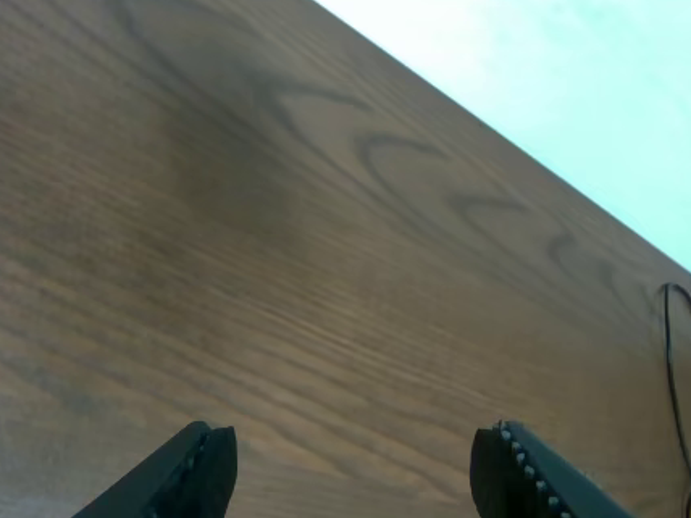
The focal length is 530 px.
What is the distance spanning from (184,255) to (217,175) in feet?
0.198

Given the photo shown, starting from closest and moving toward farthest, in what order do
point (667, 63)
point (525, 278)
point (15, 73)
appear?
point (15, 73), point (667, 63), point (525, 278)

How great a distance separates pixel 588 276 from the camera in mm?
558

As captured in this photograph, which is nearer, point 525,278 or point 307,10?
point 307,10

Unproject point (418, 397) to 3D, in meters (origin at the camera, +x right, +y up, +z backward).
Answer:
(0.056, -0.106, -0.398)

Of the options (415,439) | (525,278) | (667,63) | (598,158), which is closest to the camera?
(415,439)

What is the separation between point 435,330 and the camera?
0.423 m

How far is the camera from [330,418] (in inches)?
13.95

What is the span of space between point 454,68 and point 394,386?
0.282 m

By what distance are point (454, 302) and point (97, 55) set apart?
31.5 cm

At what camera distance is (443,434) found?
40.3cm

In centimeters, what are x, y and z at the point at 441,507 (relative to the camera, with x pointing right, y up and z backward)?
(7.2, -18.6, -38.6)

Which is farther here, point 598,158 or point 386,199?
point 598,158

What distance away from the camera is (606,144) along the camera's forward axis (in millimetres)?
513

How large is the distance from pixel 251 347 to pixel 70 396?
0.343 feet

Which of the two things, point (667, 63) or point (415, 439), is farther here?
point (667, 63)

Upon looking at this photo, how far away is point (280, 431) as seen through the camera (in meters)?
0.333

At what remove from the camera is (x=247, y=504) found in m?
0.312

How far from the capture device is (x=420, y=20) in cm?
42.9

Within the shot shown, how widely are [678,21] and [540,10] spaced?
0.101 metres

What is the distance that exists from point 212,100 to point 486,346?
295 millimetres

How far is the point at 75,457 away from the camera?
0.887 feet

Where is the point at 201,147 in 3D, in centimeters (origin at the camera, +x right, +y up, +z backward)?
(-9.5, 7.3, -34.9)
